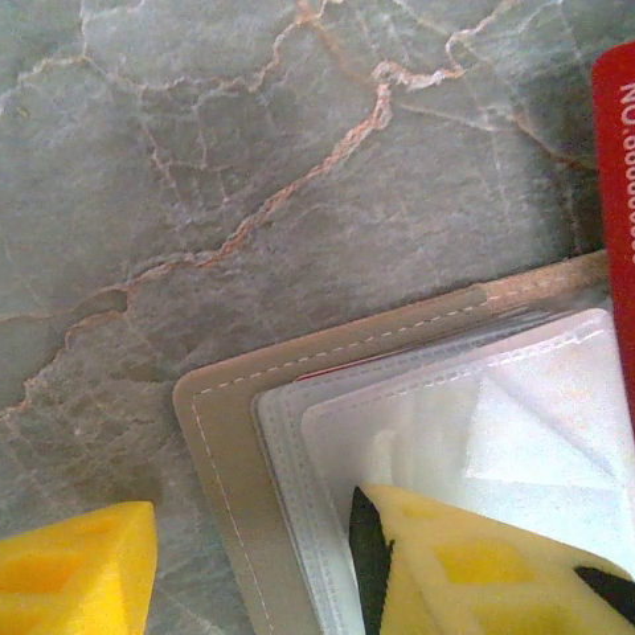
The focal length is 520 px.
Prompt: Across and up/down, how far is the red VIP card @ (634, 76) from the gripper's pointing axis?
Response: 5.4 centimetres to the right; 7.1 centimetres up

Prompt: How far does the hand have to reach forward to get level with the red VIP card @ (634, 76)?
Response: about 1.3 centimetres

